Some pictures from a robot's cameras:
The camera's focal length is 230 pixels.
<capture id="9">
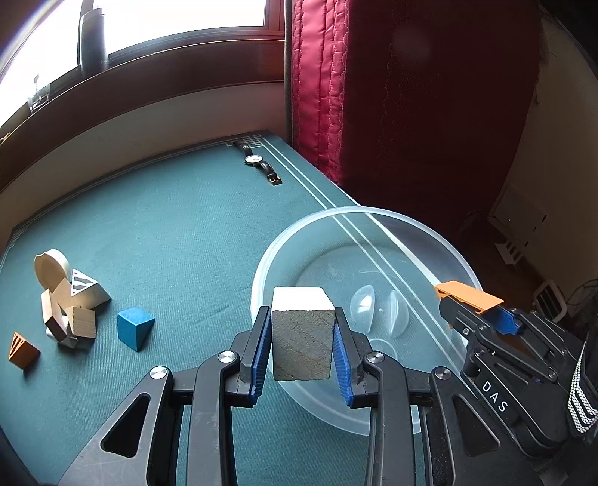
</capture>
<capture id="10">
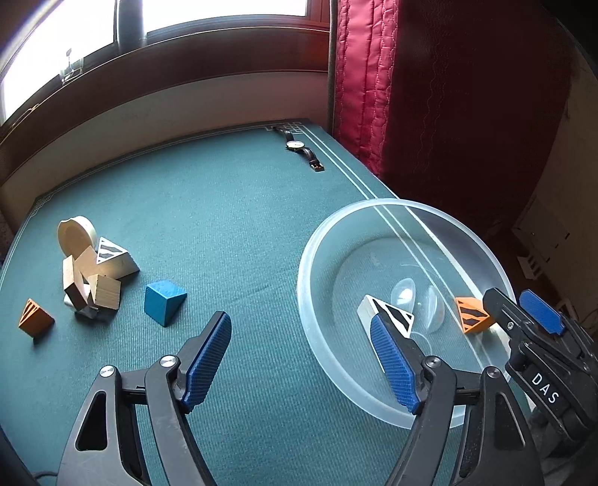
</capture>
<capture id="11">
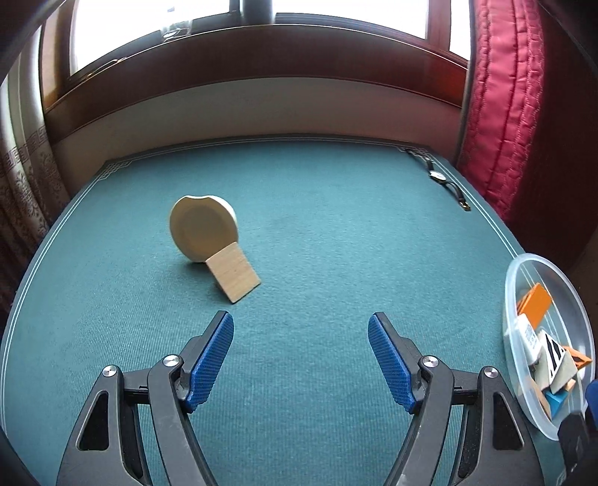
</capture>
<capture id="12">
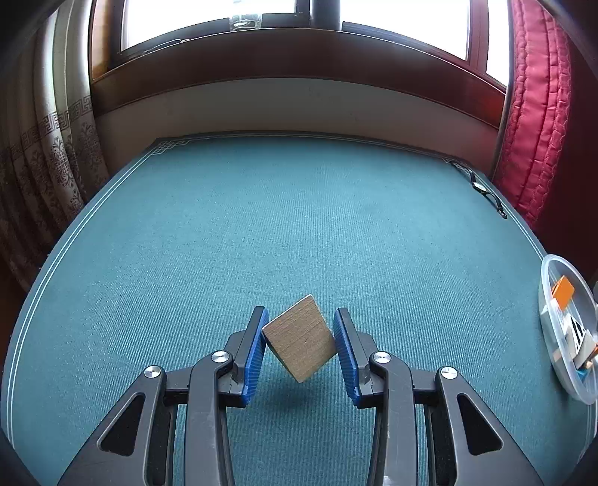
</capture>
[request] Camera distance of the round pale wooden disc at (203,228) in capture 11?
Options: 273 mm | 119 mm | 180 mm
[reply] 180 mm
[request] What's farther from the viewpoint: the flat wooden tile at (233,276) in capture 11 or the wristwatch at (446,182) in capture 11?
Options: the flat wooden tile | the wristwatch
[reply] the wristwatch
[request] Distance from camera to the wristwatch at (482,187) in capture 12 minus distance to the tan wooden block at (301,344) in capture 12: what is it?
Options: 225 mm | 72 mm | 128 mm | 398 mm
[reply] 225 mm
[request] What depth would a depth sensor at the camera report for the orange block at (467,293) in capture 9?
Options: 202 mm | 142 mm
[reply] 142 mm
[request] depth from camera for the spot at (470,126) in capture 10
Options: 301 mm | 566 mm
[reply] 301 mm
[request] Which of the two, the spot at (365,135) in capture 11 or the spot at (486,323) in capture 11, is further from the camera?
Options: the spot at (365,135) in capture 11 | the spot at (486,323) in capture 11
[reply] the spot at (365,135) in capture 11
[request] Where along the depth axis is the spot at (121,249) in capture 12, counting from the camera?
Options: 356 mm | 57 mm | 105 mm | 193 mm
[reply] 193 mm
